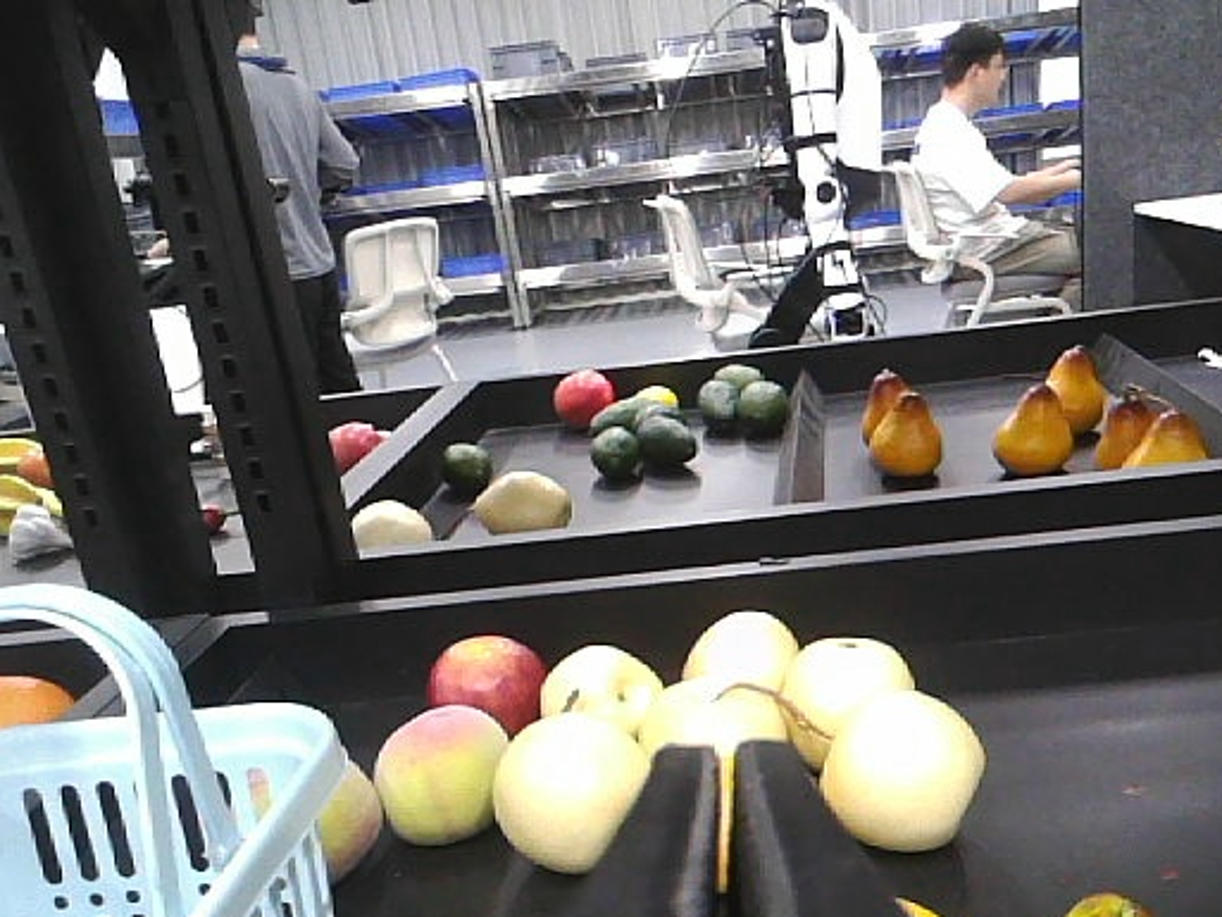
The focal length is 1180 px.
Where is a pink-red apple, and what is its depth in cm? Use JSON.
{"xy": [587, 391], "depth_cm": 154.5}
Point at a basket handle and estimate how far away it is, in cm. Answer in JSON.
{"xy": [141, 665], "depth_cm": 37.3}
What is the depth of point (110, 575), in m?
0.889
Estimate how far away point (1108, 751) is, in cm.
68.0
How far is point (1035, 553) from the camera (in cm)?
81.8
